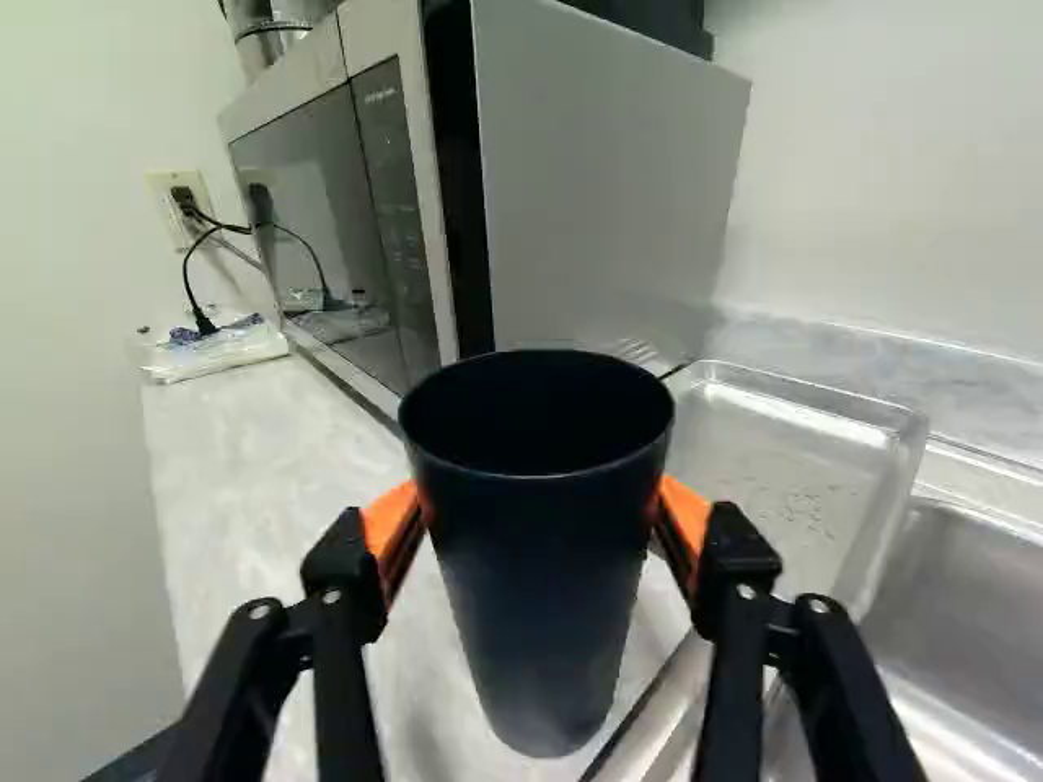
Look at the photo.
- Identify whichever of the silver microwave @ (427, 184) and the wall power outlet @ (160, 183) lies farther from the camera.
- the wall power outlet
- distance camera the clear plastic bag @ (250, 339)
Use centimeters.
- 60.3 centimetres
